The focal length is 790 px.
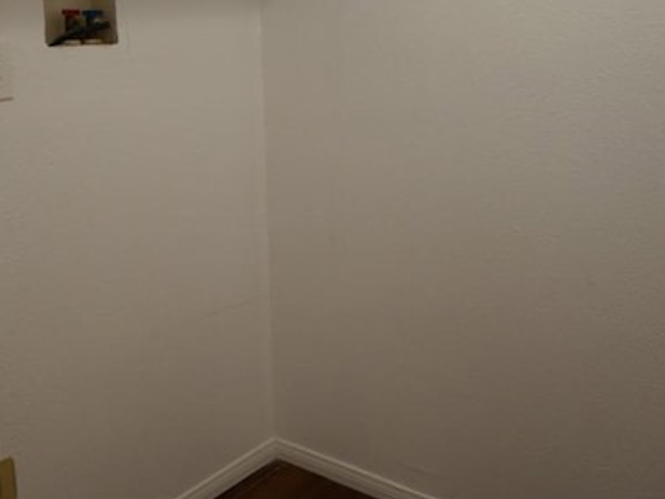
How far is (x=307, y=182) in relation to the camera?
2419mm

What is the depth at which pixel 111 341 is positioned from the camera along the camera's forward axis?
2.11 m

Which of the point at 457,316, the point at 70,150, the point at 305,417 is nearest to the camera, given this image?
the point at 70,150

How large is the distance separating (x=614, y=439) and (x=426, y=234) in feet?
2.28

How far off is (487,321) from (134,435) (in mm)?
1034

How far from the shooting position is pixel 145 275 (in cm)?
217

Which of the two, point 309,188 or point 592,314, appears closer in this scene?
point 592,314

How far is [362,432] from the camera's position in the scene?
8.30ft

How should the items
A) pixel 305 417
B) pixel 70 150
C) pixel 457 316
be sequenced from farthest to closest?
pixel 305 417, pixel 457 316, pixel 70 150

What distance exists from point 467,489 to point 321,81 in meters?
1.26

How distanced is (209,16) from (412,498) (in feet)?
5.10

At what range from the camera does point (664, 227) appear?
1.88 metres

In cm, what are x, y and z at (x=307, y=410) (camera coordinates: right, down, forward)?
(-9, 53, 264)

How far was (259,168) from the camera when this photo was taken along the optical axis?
98.0 inches

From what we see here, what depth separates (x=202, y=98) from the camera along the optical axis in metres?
2.24

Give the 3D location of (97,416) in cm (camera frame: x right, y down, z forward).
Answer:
(-63, 45, 211)

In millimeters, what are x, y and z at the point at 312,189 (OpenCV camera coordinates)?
(-62, -185, 2414)

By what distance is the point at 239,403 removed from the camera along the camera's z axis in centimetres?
259

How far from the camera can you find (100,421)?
83.5 inches

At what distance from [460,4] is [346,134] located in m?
0.50

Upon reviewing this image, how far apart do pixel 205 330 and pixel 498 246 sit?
0.90 m

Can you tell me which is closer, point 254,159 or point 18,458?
point 18,458

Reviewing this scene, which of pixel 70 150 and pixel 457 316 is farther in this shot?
pixel 457 316
